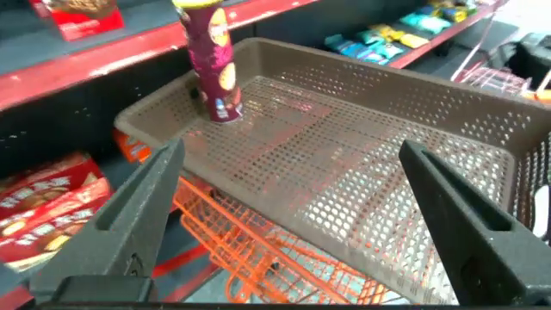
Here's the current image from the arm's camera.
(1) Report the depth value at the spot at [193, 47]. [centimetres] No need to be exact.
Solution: Roughly 45 cm from the viewpoint.
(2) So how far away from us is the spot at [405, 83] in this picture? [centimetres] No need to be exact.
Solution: Its depth is about 47 cm.
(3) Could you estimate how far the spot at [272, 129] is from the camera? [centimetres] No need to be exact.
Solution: Close to 52 cm.
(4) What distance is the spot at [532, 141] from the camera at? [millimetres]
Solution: The camera is 402 mm from the spot at [532, 141].
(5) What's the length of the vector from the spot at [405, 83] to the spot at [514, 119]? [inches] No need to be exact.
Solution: Roughly 6 in.
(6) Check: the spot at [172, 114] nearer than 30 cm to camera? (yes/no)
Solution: no
